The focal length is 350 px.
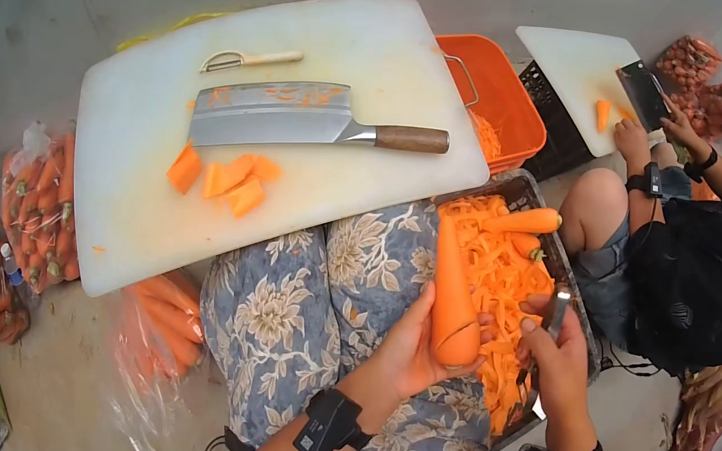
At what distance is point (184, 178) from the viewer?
1.158 feet

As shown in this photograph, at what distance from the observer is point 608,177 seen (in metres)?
0.534

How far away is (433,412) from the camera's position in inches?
13.98

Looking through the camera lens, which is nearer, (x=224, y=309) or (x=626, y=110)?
(x=224, y=309)

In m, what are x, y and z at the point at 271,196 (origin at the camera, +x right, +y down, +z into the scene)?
(-0.102, -0.034, 0.387)

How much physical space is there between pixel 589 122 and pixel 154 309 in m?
0.978

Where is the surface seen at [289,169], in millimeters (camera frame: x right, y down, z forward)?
(-84, -65, 392)

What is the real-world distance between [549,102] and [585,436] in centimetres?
70.6

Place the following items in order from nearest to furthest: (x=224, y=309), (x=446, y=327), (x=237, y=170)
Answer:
(x=446, y=327) → (x=237, y=170) → (x=224, y=309)

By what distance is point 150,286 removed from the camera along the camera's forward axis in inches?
24.28

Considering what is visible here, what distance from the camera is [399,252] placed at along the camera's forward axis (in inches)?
15.92

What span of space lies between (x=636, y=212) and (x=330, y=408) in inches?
24.69

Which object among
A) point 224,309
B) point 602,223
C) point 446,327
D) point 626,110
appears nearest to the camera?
point 446,327

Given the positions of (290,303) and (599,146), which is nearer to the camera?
(290,303)

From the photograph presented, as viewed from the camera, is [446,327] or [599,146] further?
[599,146]

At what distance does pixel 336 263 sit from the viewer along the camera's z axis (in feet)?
1.444

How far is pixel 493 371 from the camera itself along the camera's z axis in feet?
1.711

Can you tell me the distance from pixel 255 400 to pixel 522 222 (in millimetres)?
574

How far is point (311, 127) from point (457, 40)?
47.9 centimetres

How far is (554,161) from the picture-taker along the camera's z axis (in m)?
0.762

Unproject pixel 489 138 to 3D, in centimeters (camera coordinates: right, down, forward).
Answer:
(29.0, -21.0, 75.0)

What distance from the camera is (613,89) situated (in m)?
0.643

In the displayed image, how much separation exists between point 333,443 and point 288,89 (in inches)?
15.70
